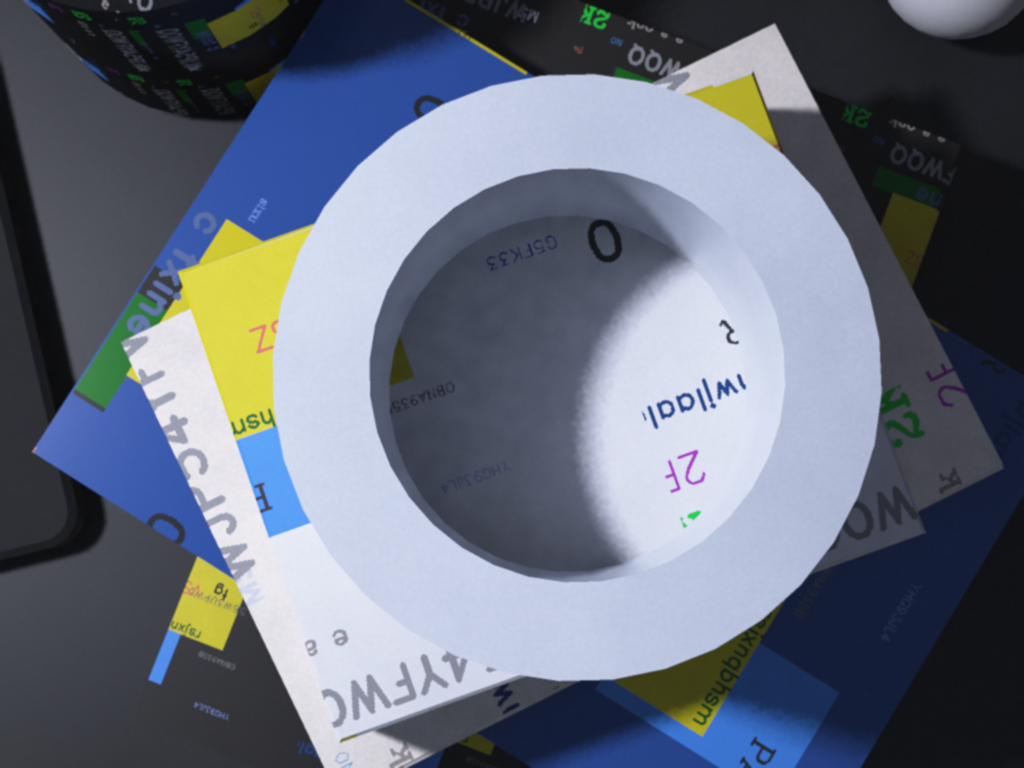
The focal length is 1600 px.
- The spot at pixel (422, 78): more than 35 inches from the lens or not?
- no
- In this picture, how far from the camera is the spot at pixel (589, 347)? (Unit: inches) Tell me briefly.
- Roughly 13.4 inches from the viewpoint.
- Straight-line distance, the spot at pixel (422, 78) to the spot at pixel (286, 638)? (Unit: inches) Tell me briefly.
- About 5.5 inches.
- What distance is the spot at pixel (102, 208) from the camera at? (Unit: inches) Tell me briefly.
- Maybe 17.3 inches.
